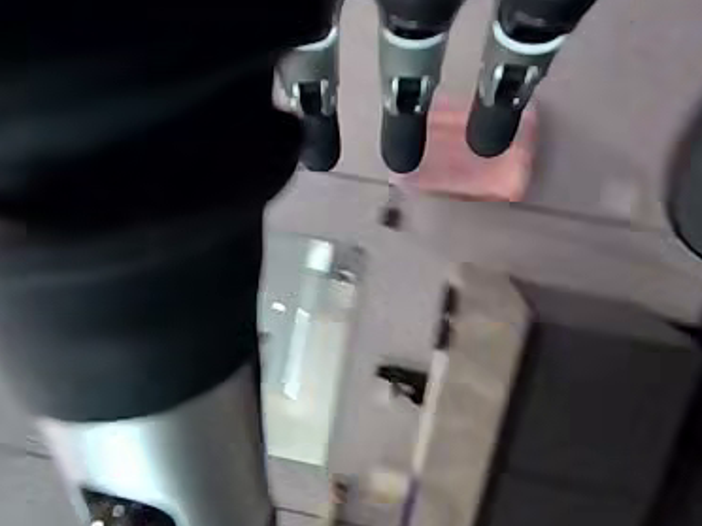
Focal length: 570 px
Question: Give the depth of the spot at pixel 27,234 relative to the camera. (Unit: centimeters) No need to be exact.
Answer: 7

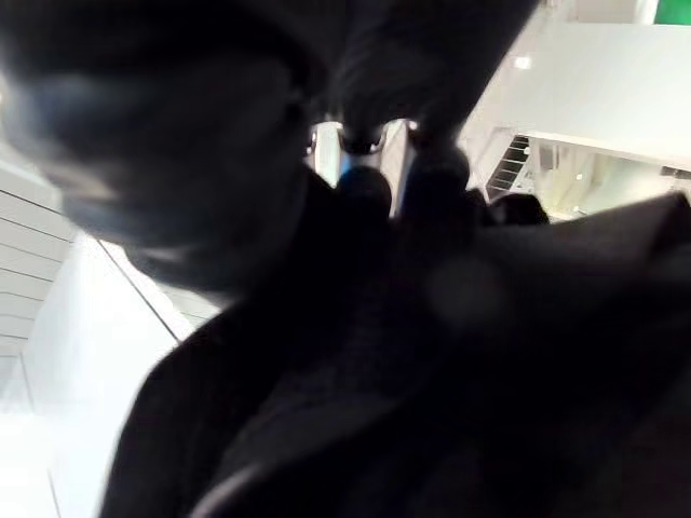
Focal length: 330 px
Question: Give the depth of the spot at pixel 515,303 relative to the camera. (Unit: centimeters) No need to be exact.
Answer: 8

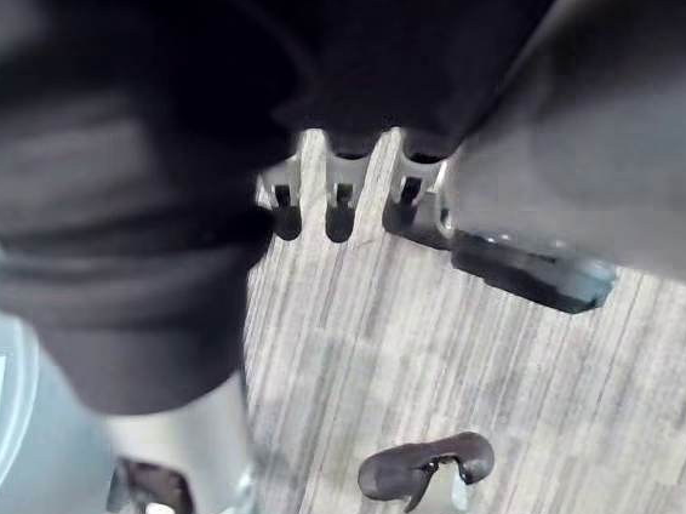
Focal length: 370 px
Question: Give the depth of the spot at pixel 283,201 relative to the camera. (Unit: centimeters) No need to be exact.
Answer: 14

